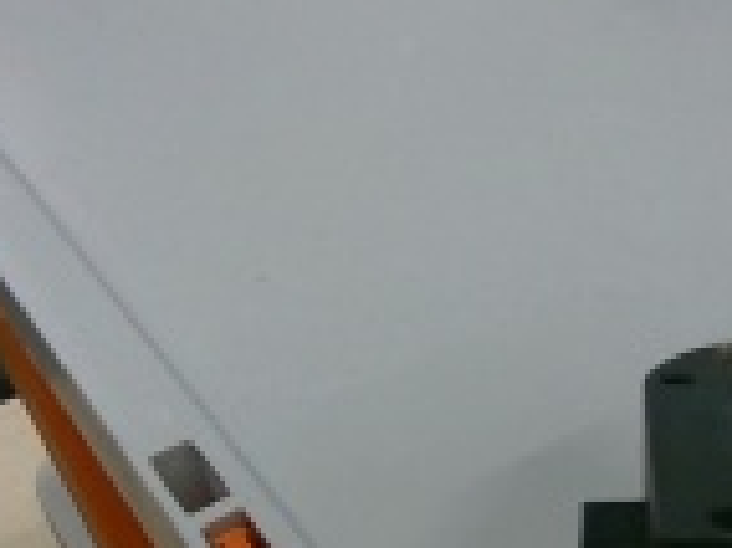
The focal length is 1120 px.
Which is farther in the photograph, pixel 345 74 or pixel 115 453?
pixel 345 74

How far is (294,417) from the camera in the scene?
0.399 feet

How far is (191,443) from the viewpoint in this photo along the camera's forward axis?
0.12 m

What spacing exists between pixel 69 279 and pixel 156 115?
0.135ft

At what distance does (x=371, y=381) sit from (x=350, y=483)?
0.01 m

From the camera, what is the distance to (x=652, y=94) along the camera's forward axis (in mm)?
170

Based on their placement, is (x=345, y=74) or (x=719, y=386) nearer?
(x=719, y=386)

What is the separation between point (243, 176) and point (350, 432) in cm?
5.4

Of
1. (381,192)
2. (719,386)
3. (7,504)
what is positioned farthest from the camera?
(7,504)

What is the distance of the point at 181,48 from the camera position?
195mm

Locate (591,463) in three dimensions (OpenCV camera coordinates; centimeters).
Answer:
(1.9, 1.6, 9.3)

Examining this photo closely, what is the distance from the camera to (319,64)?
187 millimetres

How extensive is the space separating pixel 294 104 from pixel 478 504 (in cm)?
8.5

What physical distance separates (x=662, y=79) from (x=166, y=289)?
83mm

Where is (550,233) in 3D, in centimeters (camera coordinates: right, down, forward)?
(2.4, -0.5, 14.4)

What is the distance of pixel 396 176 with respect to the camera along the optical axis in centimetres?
15.9

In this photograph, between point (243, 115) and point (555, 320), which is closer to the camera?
point (555, 320)

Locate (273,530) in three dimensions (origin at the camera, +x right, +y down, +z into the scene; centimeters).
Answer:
(-0.8, 2.4, 11.0)

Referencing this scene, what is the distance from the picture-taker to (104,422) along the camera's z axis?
0.409 feet

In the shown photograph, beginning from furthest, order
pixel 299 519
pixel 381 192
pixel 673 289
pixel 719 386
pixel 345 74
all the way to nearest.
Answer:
1. pixel 345 74
2. pixel 381 192
3. pixel 673 289
4. pixel 299 519
5. pixel 719 386

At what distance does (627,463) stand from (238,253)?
6.9cm

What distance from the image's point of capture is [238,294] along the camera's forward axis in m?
0.14

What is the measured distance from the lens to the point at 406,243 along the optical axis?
0.15m
